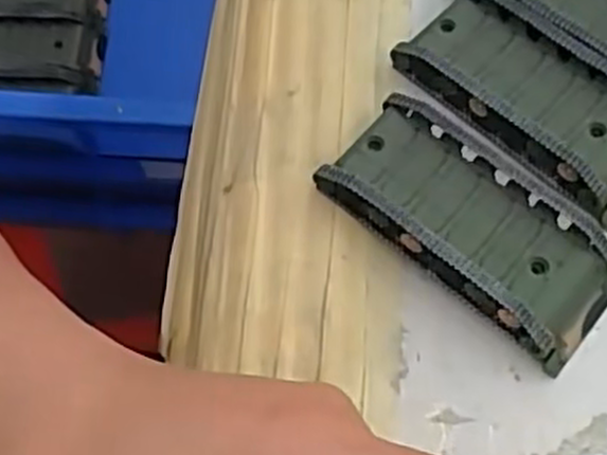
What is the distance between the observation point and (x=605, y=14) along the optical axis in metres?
0.316

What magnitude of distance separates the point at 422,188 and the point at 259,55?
0.083 metres

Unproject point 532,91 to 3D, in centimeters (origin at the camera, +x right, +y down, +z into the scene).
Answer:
(8.0, -4.8, 29.8)

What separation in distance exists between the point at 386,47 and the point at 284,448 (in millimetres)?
188

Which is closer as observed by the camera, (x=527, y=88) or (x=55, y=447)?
(x=55, y=447)

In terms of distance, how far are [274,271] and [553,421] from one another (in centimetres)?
9.9

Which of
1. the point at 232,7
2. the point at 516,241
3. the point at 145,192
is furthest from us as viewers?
the point at 145,192

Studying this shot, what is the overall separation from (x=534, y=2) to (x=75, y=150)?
283 mm

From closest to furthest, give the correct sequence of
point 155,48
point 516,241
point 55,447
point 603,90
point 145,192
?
point 55,447 → point 516,241 → point 603,90 → point 145,192 → point 155,48

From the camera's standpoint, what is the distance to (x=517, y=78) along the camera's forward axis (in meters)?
0.301

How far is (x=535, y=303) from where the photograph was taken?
0.263m

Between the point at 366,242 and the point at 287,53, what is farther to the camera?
the point at 287,53

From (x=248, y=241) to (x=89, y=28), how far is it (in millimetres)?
295

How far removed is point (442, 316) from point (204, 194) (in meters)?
0.092

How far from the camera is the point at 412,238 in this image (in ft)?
0.868

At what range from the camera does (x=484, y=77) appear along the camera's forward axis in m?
0.301

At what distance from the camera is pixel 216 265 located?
0.915 ft

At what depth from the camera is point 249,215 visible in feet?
0.933

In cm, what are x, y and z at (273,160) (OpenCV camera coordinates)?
(-1.0, -2.3, 29.0)

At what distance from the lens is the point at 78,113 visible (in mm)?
424

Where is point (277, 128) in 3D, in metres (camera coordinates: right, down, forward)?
(-0.009, -0.035, 0.297)

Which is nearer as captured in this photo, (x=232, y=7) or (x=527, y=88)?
(x=527, y=88)

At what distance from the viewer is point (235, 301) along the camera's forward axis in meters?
0.274
